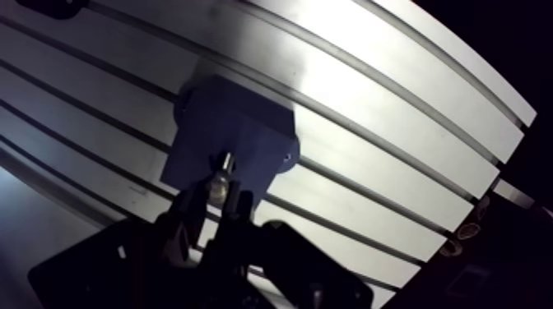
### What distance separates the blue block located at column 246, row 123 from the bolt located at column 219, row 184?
Just about 47 mm.

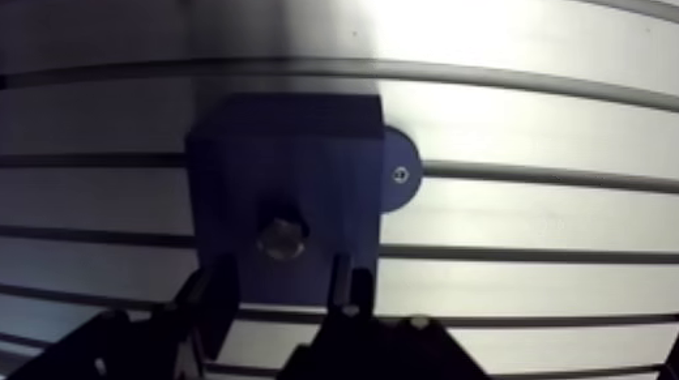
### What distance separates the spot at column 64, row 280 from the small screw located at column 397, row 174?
Just about 230 mm.

